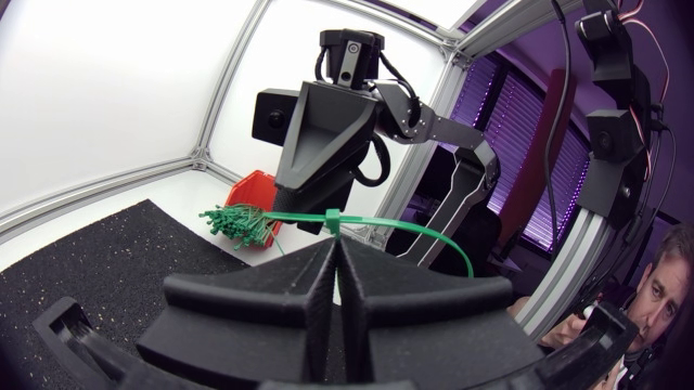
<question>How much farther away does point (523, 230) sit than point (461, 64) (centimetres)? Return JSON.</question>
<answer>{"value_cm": 108.0}</answer>
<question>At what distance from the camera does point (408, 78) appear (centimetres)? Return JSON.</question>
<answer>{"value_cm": 74.8}</answer>
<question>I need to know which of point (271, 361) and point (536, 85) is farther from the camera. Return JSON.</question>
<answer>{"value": "point (536, 85)"}</answer>
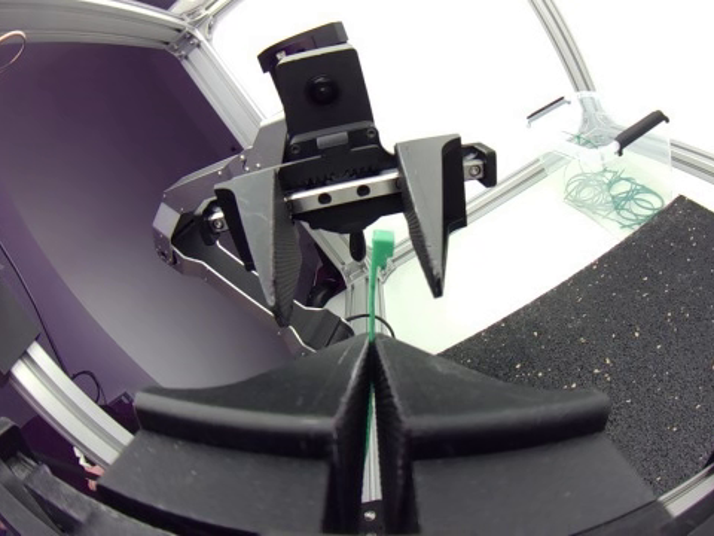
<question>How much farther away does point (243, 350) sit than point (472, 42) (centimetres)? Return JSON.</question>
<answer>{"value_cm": 122.5}</answer>
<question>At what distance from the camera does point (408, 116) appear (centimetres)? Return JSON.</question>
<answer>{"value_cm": 69.0}</answer>
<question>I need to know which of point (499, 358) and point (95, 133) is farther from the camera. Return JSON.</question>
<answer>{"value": "point (95, 133)"}</answer>
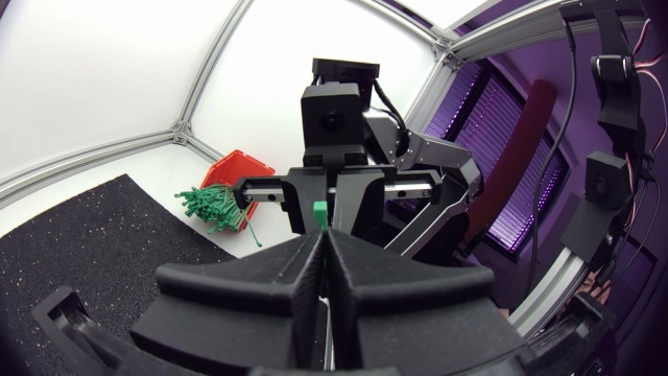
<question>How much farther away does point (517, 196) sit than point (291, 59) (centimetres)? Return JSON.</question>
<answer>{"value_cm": 166.1}</answer>
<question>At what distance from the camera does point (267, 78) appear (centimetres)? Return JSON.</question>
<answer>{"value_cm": 74.4}</answer>
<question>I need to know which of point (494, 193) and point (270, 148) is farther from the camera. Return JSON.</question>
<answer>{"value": "point (494, 193)"}</answer>
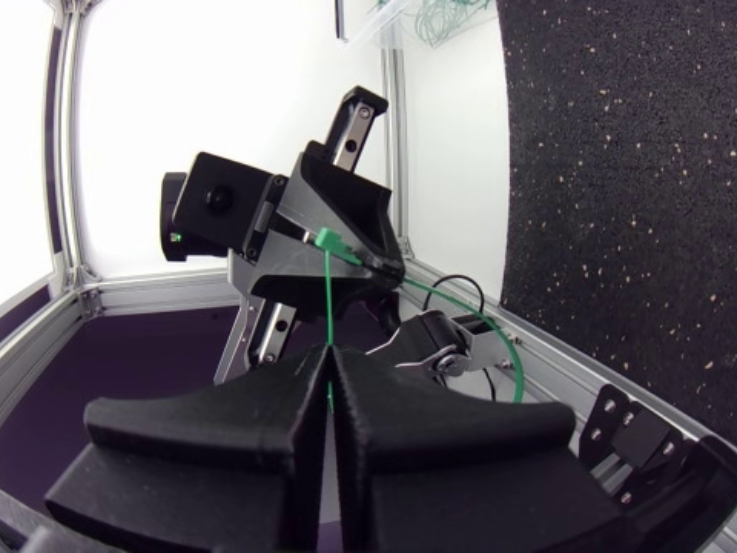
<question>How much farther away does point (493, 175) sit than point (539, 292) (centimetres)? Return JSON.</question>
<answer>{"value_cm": 7.3}</answer>
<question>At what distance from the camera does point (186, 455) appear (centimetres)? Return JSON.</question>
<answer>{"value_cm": 3.6}</answer>
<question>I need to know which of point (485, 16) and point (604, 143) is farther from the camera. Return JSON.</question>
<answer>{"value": "point (485, 16)"}</answer>
